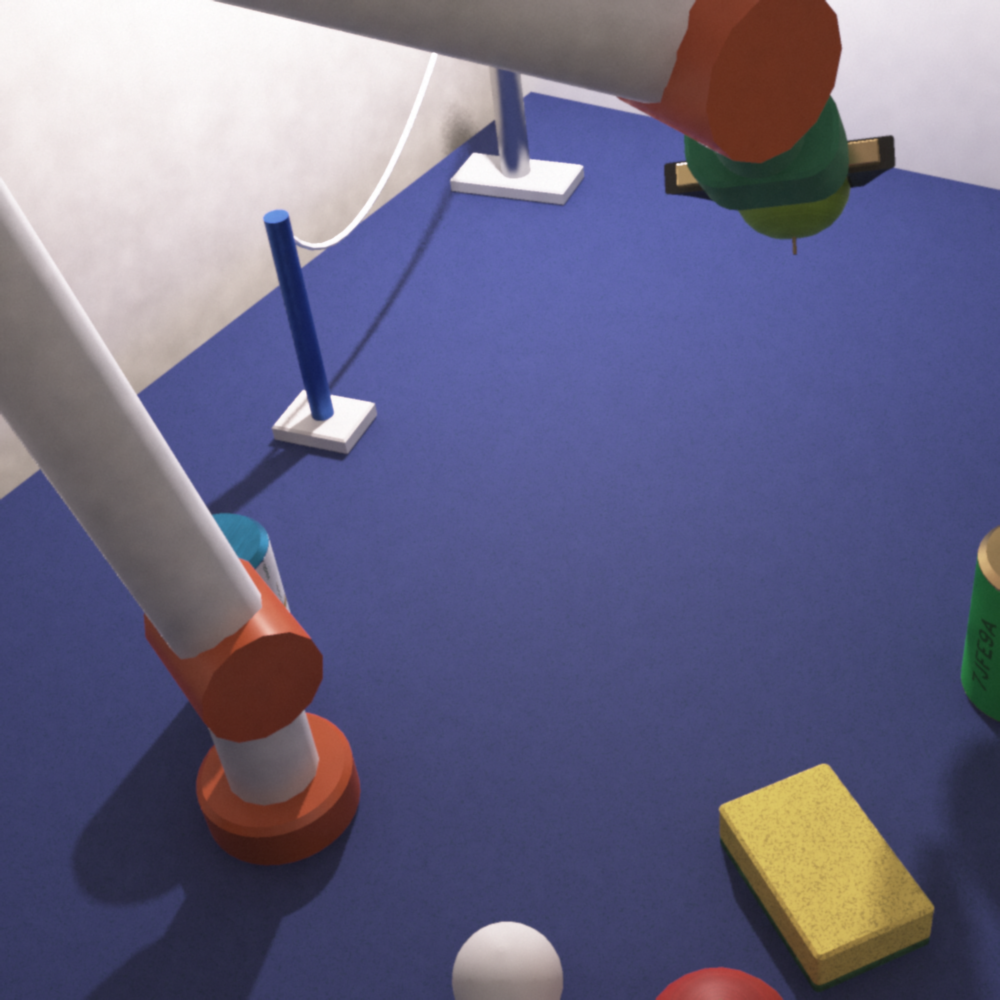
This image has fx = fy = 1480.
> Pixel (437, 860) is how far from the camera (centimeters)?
85.1
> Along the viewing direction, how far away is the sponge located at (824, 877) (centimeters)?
77.6
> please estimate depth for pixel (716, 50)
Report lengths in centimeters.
56.8
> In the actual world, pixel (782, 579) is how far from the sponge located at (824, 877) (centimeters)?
25.9
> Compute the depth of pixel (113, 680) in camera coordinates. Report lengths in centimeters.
98.8
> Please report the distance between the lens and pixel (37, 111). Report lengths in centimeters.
112.0
